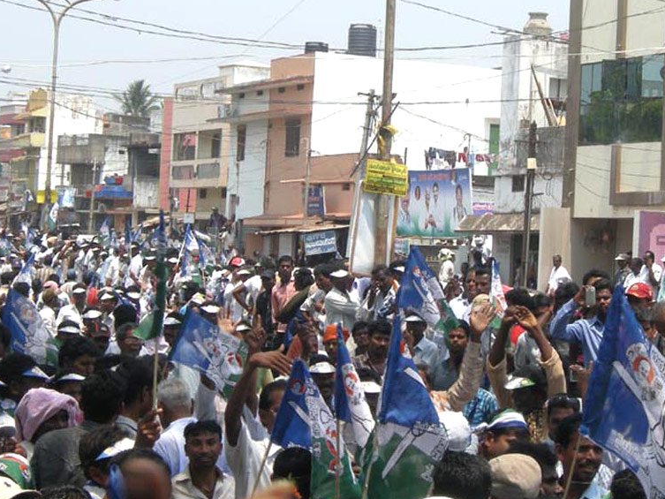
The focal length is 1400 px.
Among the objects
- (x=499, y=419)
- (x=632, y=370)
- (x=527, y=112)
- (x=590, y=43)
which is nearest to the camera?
(x=632, y=370)

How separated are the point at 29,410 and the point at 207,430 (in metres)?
1.81

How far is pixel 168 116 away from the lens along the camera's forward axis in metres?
64.4

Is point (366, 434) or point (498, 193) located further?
point (498, 193)

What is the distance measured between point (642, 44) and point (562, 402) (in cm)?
2636

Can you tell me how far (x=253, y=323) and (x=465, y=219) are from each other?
24.4 m

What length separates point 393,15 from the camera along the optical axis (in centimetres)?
1971

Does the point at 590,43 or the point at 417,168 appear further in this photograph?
the point at 417,168

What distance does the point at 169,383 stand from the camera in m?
7.62

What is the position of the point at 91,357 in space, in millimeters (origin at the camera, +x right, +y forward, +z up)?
(-1611, 9478, -720)

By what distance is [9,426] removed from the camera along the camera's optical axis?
23.2 ft

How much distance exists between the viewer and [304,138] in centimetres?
5315

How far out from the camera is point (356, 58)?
53.2 meters

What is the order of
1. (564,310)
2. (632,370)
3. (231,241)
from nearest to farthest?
1. (632,370)
2. (564,310)
3. (231,241)

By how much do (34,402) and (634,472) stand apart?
11.9ft

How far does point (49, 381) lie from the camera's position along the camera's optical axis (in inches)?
355

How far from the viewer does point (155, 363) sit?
7368 millimetres

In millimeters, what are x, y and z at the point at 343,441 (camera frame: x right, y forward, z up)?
(58, 7017, -955)

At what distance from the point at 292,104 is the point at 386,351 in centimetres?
4373

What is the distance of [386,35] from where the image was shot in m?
19.7

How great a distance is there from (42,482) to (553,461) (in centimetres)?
240

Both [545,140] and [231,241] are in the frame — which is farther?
[231,241]

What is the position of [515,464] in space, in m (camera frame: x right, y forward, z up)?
(0.76, 5.85, -0.90)
